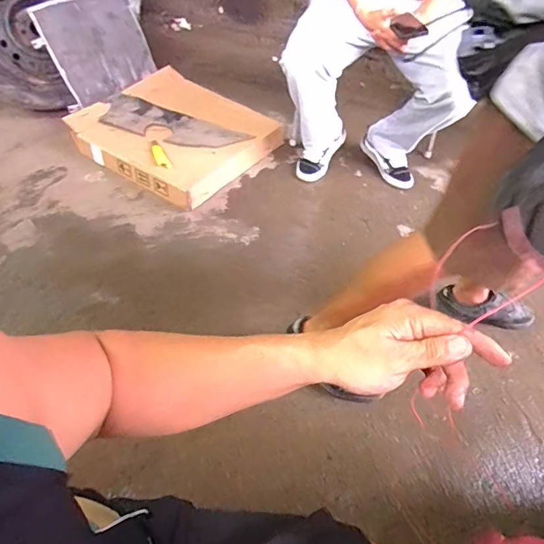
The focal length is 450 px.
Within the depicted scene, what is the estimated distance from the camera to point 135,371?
1.359ft

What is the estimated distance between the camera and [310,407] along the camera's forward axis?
1.010 m

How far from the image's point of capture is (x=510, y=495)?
946 millimetres

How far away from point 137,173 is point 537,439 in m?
1.352

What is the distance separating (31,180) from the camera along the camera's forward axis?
1498 millimetres

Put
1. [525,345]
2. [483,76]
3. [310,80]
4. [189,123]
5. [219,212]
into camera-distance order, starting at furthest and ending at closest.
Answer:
[189,123] > [219,212] > [310,80] > [525,345] > [483,76]

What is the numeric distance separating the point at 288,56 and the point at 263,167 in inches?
18.02

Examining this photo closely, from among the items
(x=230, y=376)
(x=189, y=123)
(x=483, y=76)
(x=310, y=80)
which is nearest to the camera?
(x=230, y=376)

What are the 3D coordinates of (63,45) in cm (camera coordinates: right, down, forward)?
(-78.6, -85.5, 170.1)

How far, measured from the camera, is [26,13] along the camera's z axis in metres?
1.539

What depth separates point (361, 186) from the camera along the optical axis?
1664 mm

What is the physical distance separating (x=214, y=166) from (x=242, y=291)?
477 mm

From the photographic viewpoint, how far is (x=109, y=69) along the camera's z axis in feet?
5.836

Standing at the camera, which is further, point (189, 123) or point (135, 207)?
point (189, 123)

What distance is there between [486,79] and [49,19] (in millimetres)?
1631

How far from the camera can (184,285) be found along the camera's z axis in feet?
4.328

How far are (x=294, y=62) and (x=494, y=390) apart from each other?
3.384ft

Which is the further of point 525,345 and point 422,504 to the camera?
point 525,345

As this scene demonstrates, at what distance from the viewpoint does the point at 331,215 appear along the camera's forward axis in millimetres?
1505

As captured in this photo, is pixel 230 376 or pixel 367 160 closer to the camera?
pixel 230 376

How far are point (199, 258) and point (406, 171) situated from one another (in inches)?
32.52

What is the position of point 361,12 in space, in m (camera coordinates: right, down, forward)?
(0.274, -0.784, 1.342)

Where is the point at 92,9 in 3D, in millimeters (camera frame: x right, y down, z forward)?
(-673, -991, 1694)
